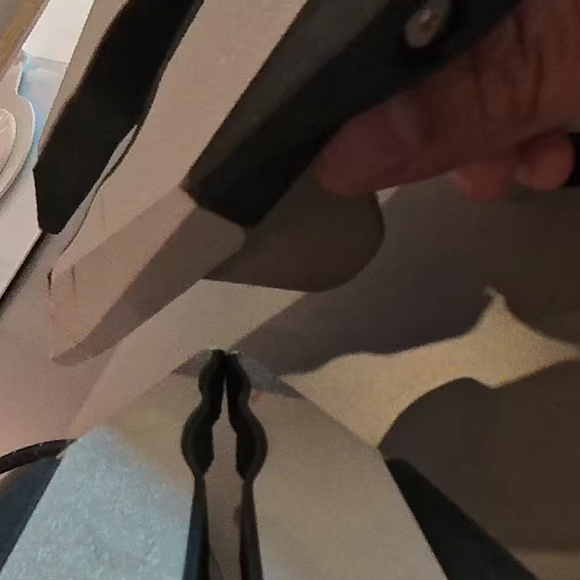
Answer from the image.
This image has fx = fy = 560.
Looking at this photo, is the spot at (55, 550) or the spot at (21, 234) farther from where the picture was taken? the spot at (21, 234)
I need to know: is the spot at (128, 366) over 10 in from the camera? no
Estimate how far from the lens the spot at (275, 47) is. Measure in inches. 3.2 in
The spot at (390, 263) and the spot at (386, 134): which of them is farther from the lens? the spot at (390, 263)
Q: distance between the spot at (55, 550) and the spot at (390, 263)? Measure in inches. 5.4 in
